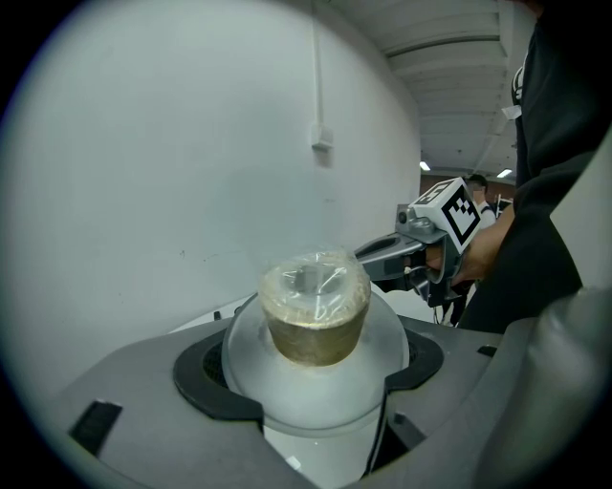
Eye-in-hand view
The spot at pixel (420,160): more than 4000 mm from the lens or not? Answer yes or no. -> no
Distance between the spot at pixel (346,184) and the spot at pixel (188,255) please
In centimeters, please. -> 72.1 cm
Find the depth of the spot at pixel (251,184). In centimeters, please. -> 41.4 cm
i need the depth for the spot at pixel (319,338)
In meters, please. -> 0.062 m
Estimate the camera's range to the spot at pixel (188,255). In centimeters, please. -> 34.1 cm
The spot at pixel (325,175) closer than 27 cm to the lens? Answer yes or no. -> no
